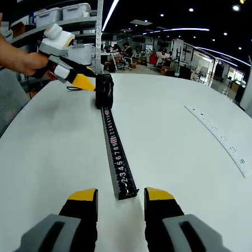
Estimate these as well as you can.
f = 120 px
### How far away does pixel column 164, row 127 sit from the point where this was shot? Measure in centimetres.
Its depth is about 26.1 centimeters.

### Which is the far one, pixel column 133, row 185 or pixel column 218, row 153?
My answer is pixel column 218, row 153.

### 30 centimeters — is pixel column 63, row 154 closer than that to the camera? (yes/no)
yes

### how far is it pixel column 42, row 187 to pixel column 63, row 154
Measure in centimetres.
Around 7.0 centimeters, point to point.

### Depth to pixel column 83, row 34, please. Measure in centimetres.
The camera is 155.7 centimeters from pixel column 83, row 34.

